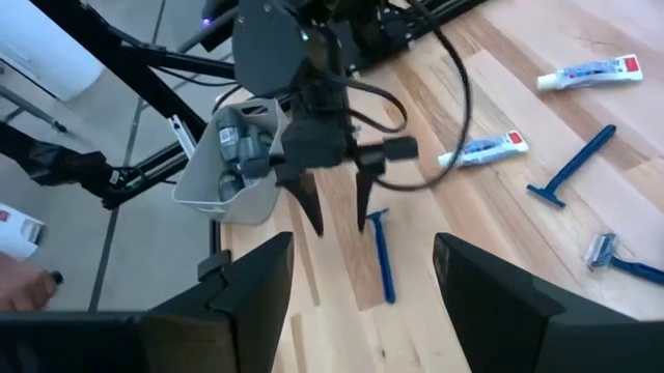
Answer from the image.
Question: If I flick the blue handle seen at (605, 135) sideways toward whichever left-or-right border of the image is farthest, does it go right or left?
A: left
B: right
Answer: A

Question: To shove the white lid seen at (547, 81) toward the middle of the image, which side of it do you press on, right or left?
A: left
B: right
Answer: B

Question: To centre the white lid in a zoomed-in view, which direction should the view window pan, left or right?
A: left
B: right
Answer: B

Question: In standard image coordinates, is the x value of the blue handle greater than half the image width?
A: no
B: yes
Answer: B

